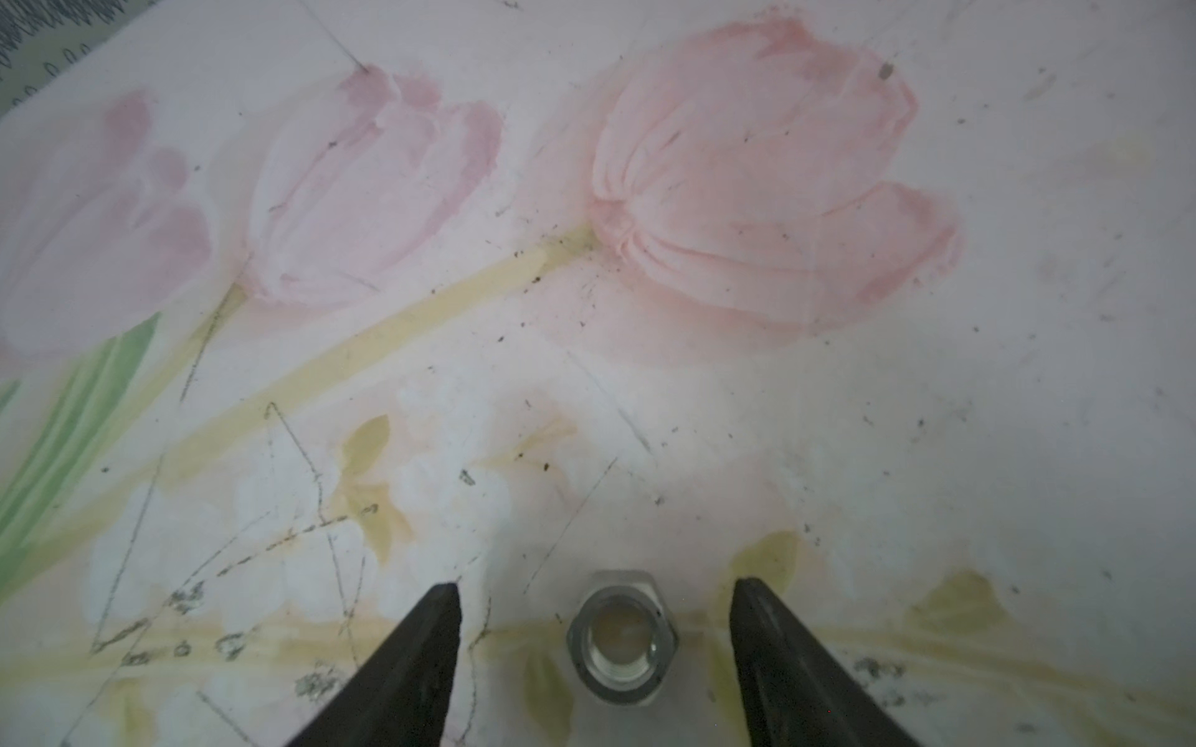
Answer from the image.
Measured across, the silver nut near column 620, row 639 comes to 2.3 centimeters.
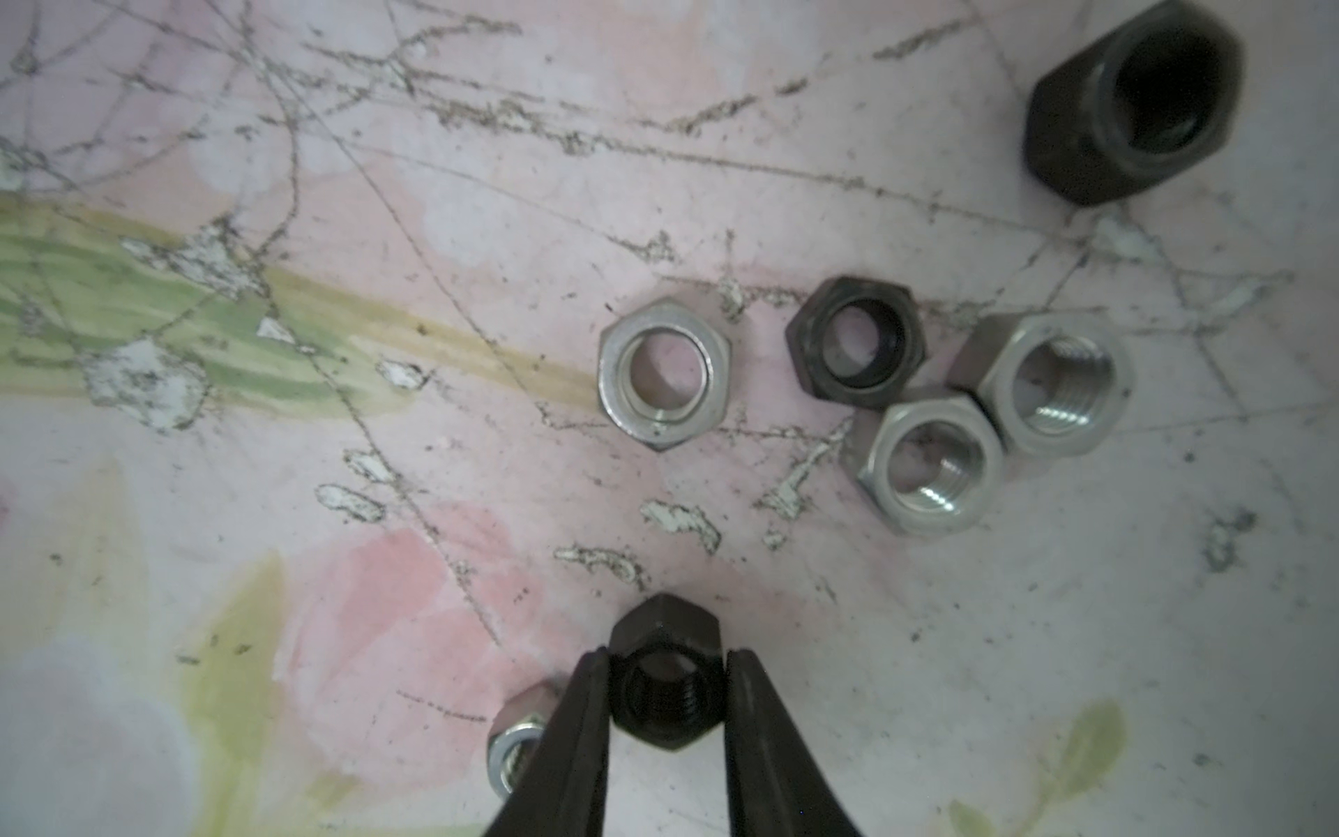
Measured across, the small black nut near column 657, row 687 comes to 2.2 centimeters.
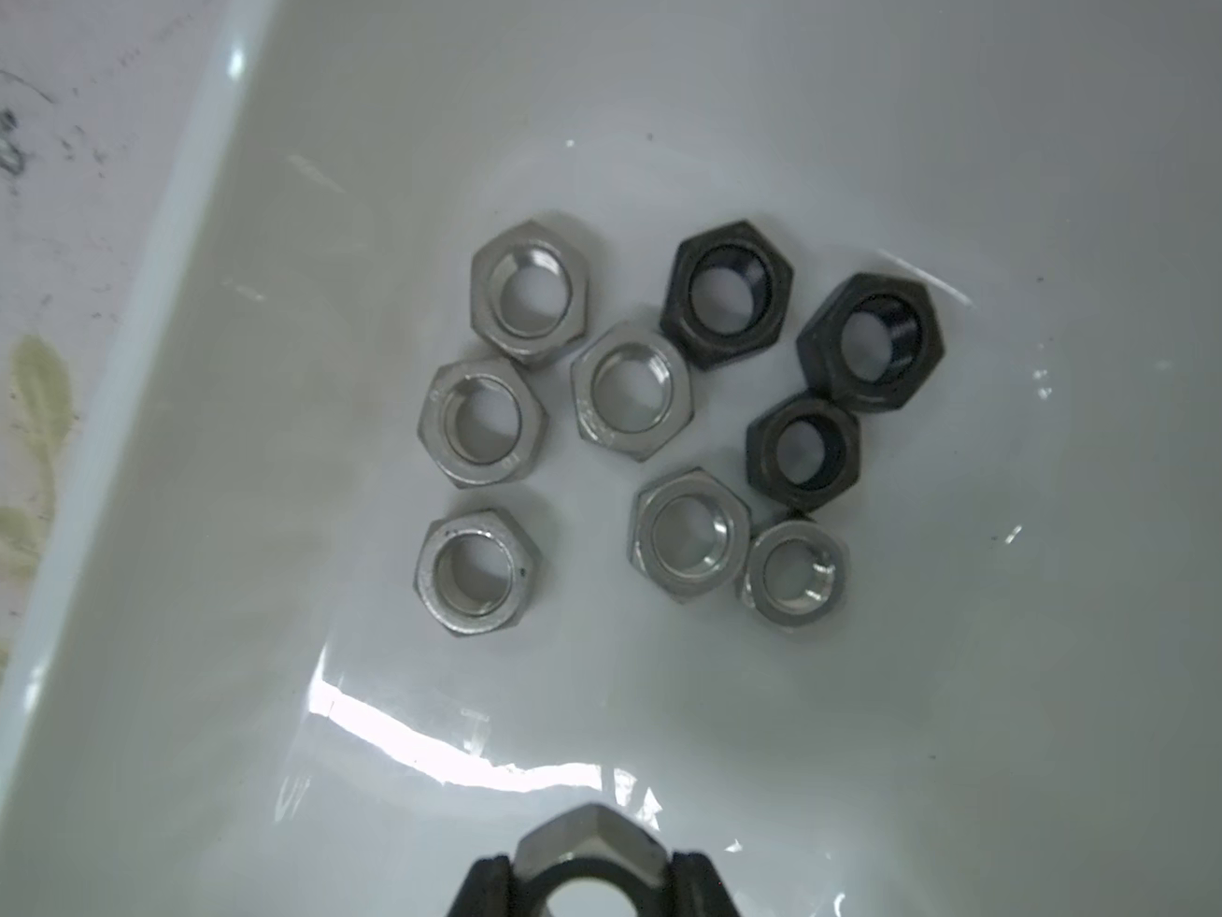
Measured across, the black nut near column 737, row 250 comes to 2.4 centimeters.
